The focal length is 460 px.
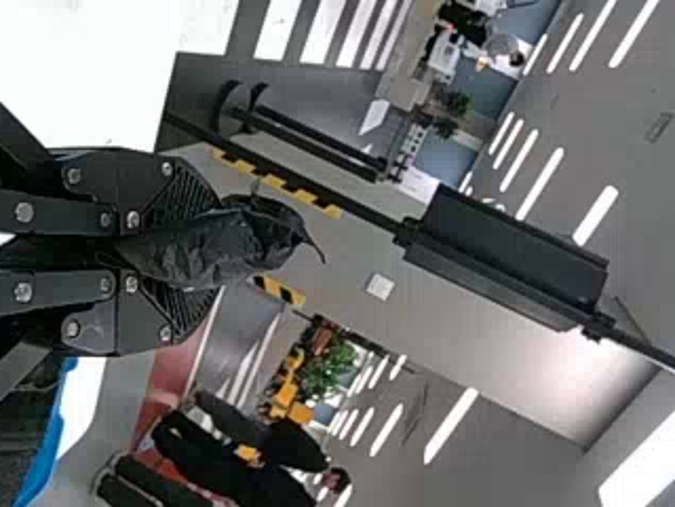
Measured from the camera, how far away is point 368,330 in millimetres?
2653

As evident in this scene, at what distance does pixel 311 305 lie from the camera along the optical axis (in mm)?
2684

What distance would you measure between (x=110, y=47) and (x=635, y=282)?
3.295 metres

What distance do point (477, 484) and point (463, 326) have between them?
1.939m

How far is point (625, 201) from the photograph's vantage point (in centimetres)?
356.2

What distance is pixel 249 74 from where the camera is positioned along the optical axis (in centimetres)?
250.8

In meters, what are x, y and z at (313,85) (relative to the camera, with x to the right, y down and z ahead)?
(-0.186, -1.325, 3.607)

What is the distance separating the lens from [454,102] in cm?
1158.2

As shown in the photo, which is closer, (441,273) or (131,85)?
(131,85)

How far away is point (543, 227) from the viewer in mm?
5173

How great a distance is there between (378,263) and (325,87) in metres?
2.102

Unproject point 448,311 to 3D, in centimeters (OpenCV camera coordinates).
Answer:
(61.5, 32.1, 249.6)

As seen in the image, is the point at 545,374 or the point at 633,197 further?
the point at 633,197

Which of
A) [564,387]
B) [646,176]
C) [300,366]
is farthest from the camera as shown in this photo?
[300,366]

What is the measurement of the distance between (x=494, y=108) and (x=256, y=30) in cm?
1034.0

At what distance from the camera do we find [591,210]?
405.9cm

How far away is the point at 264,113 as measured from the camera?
2.509 metres

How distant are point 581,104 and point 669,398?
17.182ft

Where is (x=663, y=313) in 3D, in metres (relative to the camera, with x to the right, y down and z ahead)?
(1.871, 0.346, 2.491)

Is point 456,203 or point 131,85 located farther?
point 456,203

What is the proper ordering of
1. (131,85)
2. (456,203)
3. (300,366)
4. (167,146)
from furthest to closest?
(300,366) > (167,146) > (456,203) > (131,85)

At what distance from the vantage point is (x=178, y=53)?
6.043ft

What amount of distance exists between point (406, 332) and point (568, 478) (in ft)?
4.289
